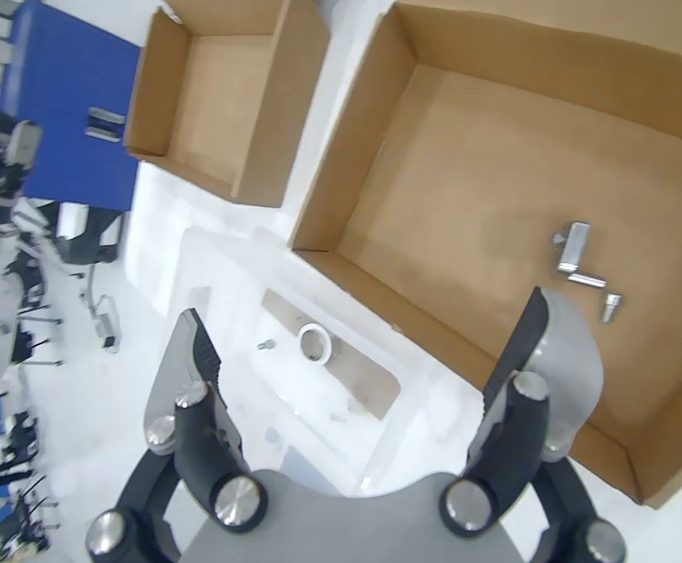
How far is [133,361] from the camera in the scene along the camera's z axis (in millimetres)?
2239

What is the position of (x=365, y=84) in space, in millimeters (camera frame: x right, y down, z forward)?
(23, -162, 257)

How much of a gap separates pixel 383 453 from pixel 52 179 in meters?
1.321

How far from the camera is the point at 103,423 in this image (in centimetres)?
252.6

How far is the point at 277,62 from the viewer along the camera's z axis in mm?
313

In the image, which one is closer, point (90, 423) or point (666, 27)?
point (666, 27)

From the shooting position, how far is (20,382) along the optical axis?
147.92 inches

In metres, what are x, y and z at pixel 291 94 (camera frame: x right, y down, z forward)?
(-0.050, -0.204, 0.340)

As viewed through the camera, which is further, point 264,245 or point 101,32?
point 101,32

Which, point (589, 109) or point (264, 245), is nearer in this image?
point (589, 109)

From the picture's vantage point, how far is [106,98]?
3.665 ft

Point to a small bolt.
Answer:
[266, 345]

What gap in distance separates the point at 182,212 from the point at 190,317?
1.606 ft

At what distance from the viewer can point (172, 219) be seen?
548mm

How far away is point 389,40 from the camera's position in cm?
25.0

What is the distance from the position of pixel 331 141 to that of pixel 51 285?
4.117 meters

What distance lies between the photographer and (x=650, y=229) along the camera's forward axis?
0.197 m

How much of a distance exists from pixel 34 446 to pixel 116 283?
3.082m
